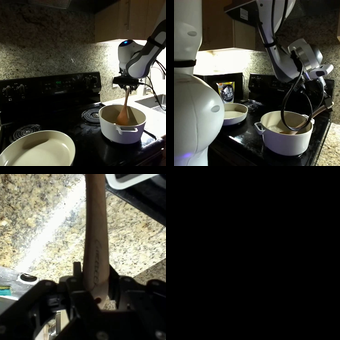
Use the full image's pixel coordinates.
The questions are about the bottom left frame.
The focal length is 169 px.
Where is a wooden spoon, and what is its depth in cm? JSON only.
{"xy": [96, 224], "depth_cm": 14.4}
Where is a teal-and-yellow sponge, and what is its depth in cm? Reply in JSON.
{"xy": [1, 291], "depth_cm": 97.7}
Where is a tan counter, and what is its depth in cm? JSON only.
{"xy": [5, 229], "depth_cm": 43.3}
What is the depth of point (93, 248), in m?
0.140
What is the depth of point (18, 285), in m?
0.968
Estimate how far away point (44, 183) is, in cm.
34.1
